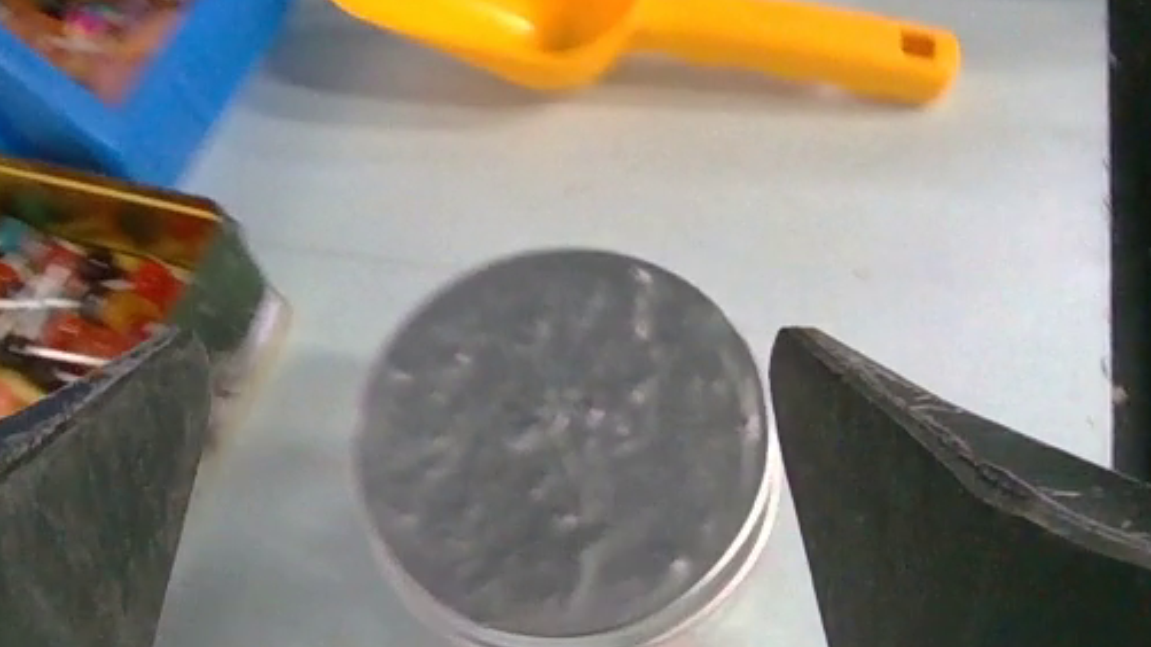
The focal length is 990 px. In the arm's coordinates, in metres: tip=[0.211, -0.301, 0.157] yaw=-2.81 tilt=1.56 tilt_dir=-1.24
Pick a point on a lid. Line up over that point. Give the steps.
Lid: pixel (565, 432)
Going straight down, the gripper lands at: (528, 483)
Gap right in the image ≈ 0.008 m
Gap up in the image ≈ 0.010 m
Image right, in the arm's axes = (cos(yaw), sin(yaw)) = (cos(-2.81), sin(-2.81)) = (-0.946, -0.326)
Image up, in the arm's axes = (-sin(yaw), cos(yaw)) = (0.326, -0.946)
Move = gap right × image right + gap up × image up = 0.008 × (-0.946, -0.326) + 0.010 × (0.326, -0.946) = (-0.004, -0.012) m
Target = tip + move = (0.211, -0.301) + (-0.004, -0.012) = (0.207, -0.313) m
Length of the move = √((-0.004)² + (-0.012)²) = 0.013 m
Lined up already (within 0.02 m)? 0.013 < 0.02, so yes
